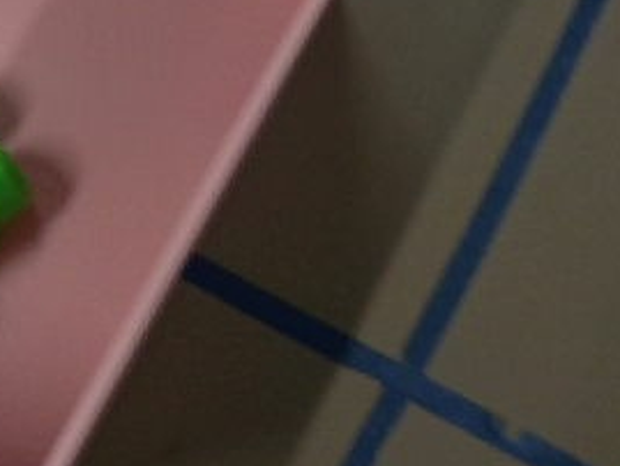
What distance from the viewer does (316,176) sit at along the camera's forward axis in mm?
371

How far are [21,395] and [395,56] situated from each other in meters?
0.17

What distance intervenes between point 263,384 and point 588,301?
0.368ft

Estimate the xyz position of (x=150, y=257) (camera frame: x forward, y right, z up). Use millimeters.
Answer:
(359, -53, -8)

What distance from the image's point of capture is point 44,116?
364 millimetres

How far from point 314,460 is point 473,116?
0.13 meters

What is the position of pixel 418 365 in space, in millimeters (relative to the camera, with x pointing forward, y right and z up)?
(365, 35, -43)

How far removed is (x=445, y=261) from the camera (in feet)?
1.21

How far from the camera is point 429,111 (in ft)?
1.24

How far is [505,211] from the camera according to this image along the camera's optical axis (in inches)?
14.69

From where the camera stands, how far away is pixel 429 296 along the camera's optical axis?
1.207 ft

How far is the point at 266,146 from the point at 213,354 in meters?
0.07

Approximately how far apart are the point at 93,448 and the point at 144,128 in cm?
10.8

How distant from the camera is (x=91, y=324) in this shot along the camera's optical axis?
1.165 ft

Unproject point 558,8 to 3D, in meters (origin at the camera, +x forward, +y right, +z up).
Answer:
(0.384, 0.089, 0.080)

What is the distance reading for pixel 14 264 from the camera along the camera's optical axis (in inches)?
14.05

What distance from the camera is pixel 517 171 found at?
37.5 centimetres

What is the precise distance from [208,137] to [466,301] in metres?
0.10
